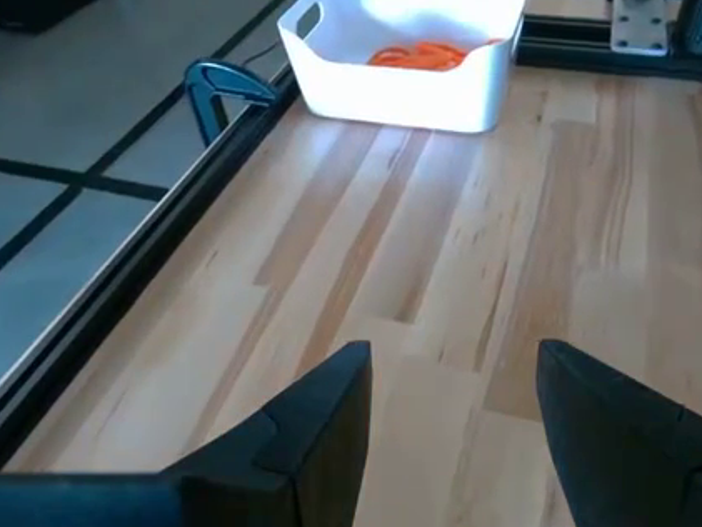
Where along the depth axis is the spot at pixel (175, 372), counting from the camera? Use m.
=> I'd say 0.330 m.
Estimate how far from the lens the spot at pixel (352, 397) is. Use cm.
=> Approximately 8.2 cm.
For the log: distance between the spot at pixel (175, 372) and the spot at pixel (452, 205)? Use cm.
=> Best guess: 21.8 cm.
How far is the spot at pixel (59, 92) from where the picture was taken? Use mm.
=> The camera is 2540 mm from the spot at pixel (59, 92).
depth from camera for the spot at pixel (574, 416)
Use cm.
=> Around 8.3 cm.
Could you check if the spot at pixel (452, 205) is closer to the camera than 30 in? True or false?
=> true
